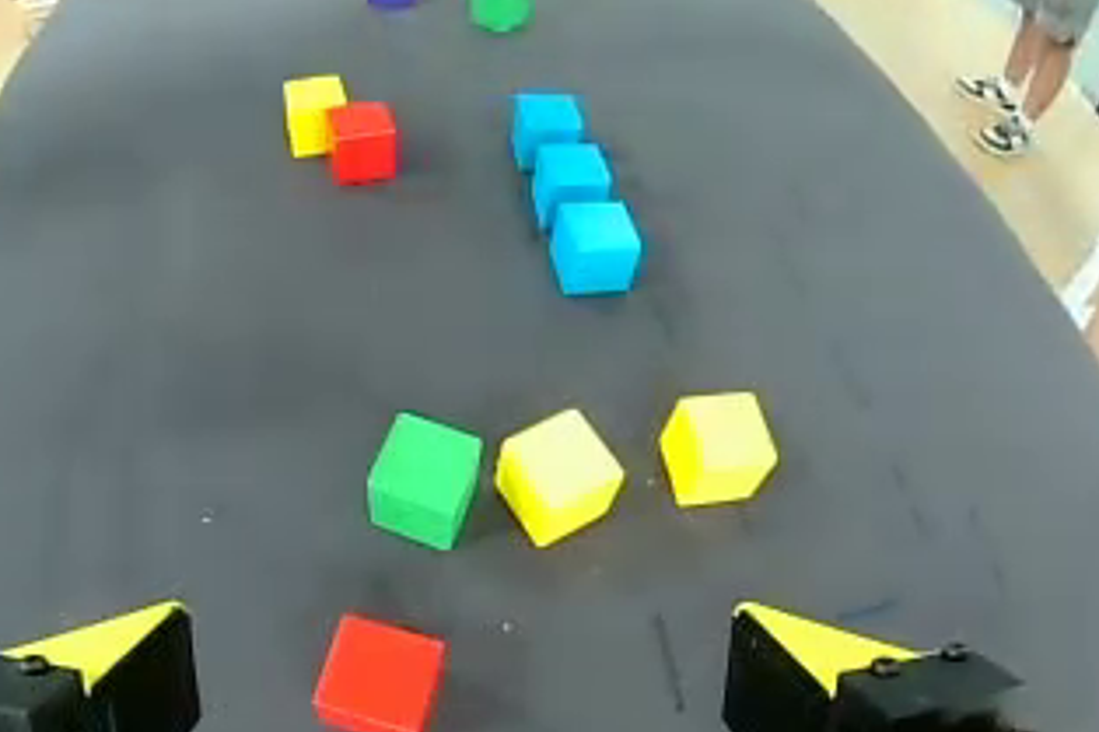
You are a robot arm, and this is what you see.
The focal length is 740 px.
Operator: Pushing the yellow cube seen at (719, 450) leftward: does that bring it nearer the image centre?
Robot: yes
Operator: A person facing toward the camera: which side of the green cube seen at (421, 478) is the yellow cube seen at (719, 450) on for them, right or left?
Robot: left
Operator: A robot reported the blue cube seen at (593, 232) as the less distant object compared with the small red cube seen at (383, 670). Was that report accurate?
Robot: no
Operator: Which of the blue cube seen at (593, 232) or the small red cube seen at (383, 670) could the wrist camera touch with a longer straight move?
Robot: the blue cube
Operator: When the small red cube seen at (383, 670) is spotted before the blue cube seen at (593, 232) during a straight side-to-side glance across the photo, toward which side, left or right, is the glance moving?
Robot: right
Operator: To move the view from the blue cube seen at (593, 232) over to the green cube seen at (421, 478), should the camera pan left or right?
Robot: left
